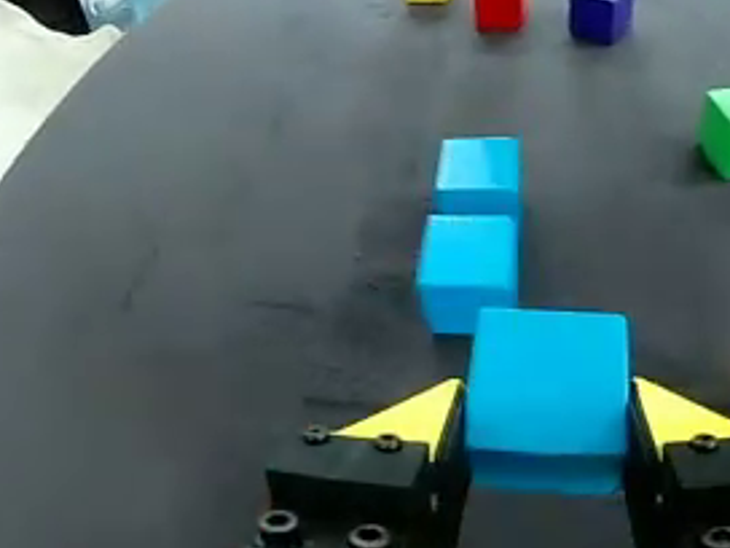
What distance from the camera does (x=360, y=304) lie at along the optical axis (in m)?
0.218

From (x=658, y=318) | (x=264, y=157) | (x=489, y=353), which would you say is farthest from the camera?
(x=264, y=157)

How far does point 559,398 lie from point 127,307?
0.673 ft

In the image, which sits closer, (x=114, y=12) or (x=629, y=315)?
(x=629, y=315)

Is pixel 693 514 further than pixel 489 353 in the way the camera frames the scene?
No

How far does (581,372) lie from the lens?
0.324 ft

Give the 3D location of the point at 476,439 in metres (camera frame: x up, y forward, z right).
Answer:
(-0.030, 0.097, 0.018)

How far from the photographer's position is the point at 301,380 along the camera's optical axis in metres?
0.204

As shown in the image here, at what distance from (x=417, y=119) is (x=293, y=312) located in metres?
0.123

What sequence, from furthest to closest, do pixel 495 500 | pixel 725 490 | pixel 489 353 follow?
pixel 495 500 → pixel 489 353 → pixel 725 490

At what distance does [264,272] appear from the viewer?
0.239 meters

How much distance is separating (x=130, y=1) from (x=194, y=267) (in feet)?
6.254

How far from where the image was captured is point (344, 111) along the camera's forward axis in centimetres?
29.7

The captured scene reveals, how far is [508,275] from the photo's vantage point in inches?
6.89

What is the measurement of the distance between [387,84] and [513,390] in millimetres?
244

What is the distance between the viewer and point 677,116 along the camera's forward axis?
24.4 cm

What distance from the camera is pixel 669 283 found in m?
0.189

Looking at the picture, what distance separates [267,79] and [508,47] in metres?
0.152

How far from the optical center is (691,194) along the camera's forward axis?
0.694 ft

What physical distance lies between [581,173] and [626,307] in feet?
0.244

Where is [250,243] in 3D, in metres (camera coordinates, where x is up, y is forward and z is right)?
(0.012, 0.251, -0.052)

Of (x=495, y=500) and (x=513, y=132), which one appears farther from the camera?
(x=513, y=132)

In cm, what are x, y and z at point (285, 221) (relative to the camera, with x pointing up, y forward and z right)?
(2.2, 25.5, -3.6)
